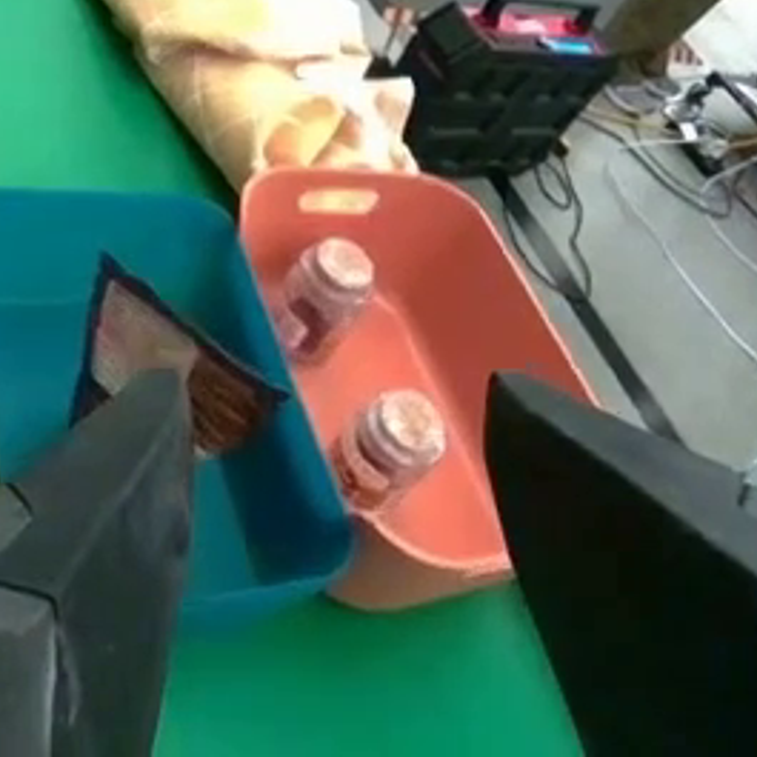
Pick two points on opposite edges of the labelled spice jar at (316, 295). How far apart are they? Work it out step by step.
True size ≈ 3.8 cm
Endpoints: (290, 274), (350, 322)
Apparent size = √((350 − 290)² + (322 − 274)²) = 77 px
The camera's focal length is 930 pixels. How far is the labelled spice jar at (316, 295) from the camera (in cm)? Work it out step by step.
Distance from the camera = focal length × true size / apparent size = 930 × 3.8 / 77 = 45.9 cm
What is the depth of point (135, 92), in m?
0.584
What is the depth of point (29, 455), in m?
0.388
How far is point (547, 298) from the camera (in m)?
2.076
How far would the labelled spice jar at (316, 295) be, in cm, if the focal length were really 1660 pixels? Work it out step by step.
Distance from the camera = focal length × true size / apparent size = 1660 × 3.8 / 77 = 81.9 cm
